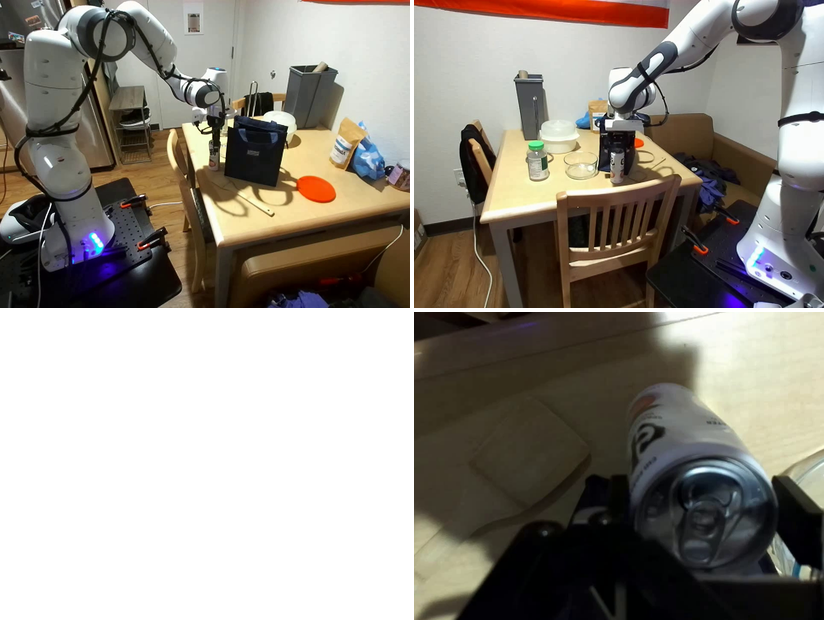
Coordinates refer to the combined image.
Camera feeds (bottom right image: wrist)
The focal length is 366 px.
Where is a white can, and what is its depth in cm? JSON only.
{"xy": [677, 428], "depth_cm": 15.9}
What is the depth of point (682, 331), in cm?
25.3
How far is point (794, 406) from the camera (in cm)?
27.2
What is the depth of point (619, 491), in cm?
14.4
